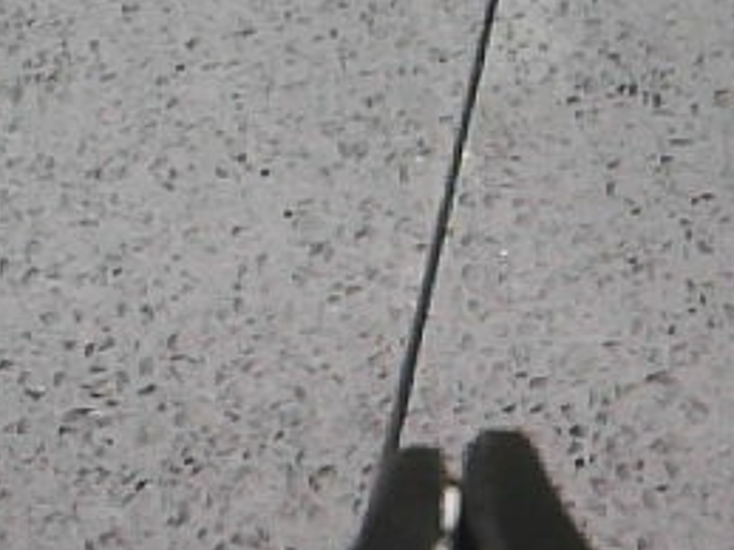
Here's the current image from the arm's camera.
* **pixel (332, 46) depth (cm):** 27.8
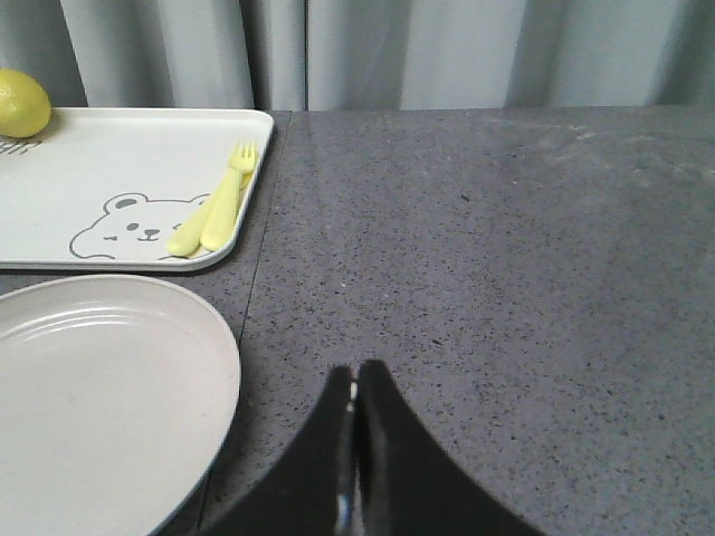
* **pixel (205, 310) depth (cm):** 33.1
